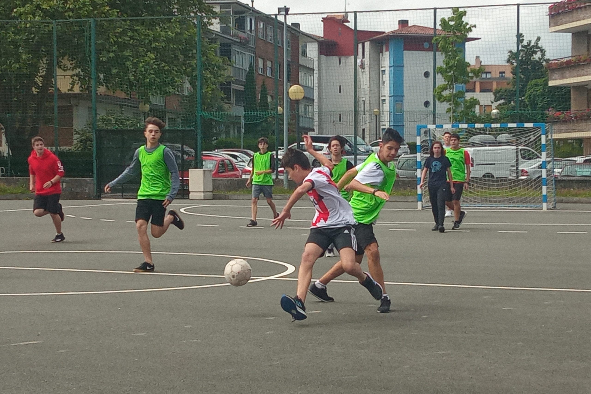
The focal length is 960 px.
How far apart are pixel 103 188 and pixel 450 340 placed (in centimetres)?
2404

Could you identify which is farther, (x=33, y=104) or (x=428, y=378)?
(x=33, y=104)

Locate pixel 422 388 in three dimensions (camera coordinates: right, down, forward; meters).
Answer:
(0.73, 1.10, 5.50)

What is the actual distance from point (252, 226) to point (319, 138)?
11.7m

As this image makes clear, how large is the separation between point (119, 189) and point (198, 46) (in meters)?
5.09

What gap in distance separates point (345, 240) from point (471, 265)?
13.9 feet

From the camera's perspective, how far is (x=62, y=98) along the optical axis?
32.0 m

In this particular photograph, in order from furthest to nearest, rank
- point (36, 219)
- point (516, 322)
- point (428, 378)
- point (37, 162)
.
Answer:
point (36, 219) > point (37, 162) > point (516, 322) > point (428, 378)

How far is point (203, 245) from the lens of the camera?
14961mm

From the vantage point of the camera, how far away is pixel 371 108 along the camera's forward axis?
2912 centimetres

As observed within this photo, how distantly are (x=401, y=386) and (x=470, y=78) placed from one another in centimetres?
2548

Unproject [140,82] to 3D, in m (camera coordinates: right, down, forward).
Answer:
(-5.44, -4.02, 33.69)

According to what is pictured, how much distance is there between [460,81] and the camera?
1141 inches

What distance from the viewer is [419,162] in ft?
82.4

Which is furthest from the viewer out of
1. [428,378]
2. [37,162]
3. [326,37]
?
[326,37]

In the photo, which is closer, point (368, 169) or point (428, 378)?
point (428, 378)

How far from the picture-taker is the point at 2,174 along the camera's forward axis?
30969 mm

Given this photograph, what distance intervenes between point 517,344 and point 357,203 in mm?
2500

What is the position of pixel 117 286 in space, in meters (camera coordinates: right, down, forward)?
(-1.88, 0.95, 10.12)

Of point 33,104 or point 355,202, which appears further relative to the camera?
point 33,104

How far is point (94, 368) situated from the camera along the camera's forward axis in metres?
6.05

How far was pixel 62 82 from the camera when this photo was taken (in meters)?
32.8

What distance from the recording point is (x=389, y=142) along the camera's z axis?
337 inches
